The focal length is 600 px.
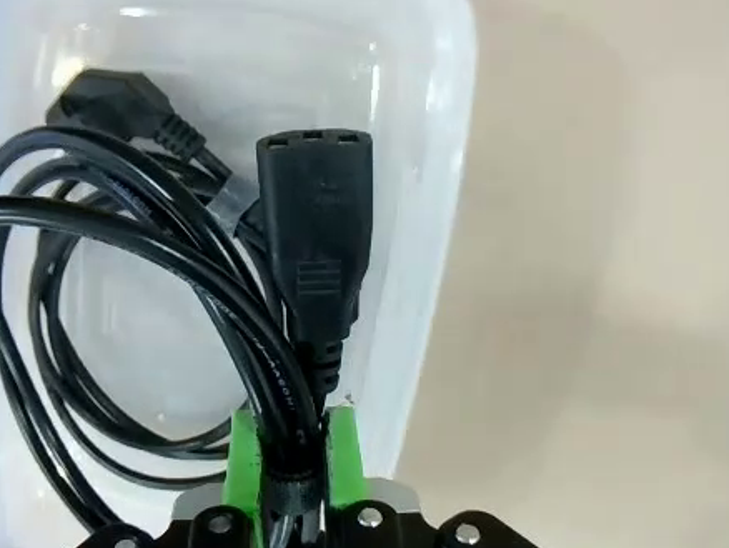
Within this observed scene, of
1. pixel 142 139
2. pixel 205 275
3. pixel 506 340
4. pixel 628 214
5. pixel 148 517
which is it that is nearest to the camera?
pixel 205 275

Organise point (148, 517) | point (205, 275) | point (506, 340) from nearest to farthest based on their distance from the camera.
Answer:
point (205, 275)
point (506, 340)
point (148, 517)

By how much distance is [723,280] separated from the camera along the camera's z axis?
0.26m

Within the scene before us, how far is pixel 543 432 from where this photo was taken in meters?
0.29

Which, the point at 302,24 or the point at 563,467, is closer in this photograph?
the point at 302,24

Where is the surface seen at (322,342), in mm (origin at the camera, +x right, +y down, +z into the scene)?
(-9, 15, 128)

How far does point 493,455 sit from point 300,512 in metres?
0.19

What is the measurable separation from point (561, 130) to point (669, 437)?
0.17 m

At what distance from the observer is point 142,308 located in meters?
0.28

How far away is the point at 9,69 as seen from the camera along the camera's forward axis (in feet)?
0.75

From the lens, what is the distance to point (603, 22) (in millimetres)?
236

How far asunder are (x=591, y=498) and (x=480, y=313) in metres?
0.13

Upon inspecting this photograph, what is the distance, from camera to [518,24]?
0.786 ft

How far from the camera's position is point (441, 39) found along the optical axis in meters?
0.14

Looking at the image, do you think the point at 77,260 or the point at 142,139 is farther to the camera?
the point at 77,260

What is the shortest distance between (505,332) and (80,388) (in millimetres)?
210

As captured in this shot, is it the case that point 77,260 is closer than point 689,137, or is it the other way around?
point 689,137

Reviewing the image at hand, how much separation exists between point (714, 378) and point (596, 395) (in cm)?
6.8

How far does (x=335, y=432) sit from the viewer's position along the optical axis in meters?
0.13

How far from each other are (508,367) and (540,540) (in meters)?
0.11

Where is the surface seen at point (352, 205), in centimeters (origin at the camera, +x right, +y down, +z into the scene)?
(-0.2, -1.3, 11.7)

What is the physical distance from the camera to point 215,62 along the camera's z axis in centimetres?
24.2

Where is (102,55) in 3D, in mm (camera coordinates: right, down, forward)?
(-116, -100, 242)
